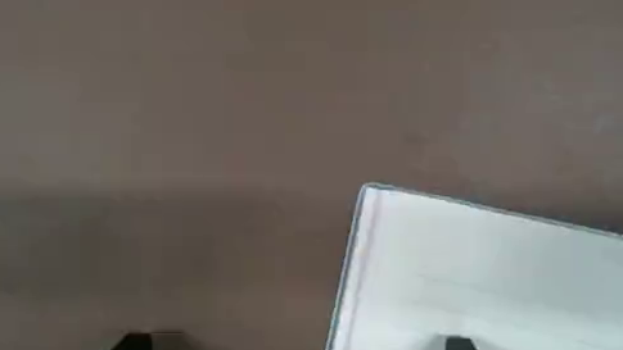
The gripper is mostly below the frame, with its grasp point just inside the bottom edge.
Prompt: What planar nudge makes the fingers point straight at the blank page seen at (606,327)? No need to be exact.
Response: 9 cm to the right and 1 cm up

Prompt: How far off is the blank page seen at (606,327) from whoever took this picture? No need to be exact.
Response: 14 cm

